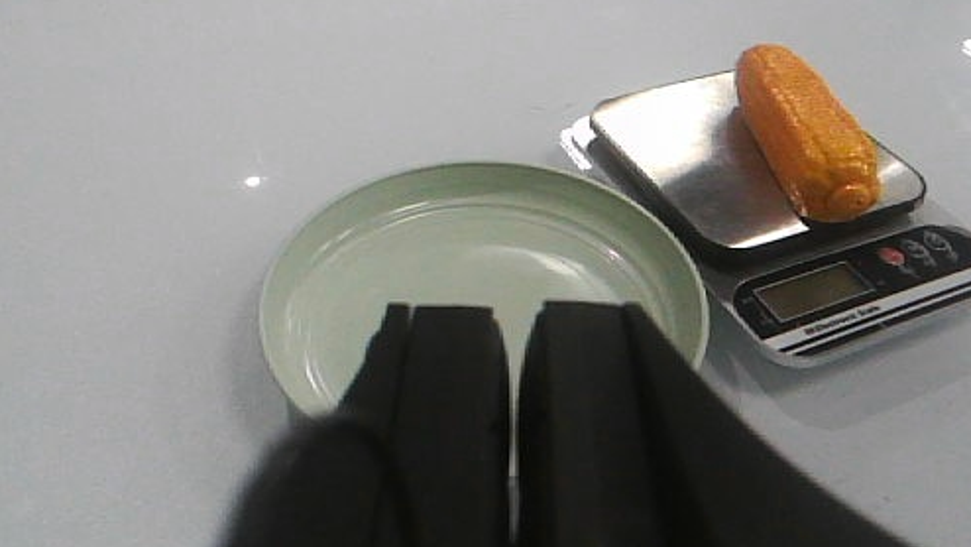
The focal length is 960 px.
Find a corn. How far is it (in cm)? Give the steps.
Location: (818, 152)
Edge pixels: (764, 157), (844, 106)
Apparent size = sqrt((844 - 764)**2 + (157 - 106)**2) = 95 px
Physical size ~ 4.5 cm
Depth = focal length * physical size / apparent size = 960 * 4.5 / 95 = 45.5 cm
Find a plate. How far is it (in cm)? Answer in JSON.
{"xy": [504, 237], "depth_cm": 49.6}
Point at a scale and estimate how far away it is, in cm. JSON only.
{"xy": [814, 290], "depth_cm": 44.7}
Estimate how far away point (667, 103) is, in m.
0.55
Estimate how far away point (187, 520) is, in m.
0.37
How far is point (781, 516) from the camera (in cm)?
7.3
